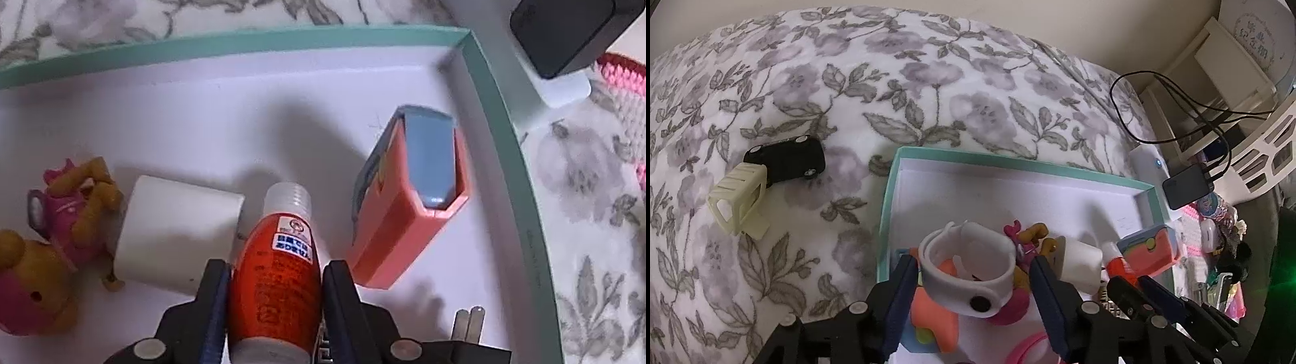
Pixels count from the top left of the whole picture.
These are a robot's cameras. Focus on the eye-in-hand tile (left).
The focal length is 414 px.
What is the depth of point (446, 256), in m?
0.17
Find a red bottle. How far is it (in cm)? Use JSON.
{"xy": [274, 287], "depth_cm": 10.8}
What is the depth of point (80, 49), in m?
0.21
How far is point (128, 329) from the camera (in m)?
0.16
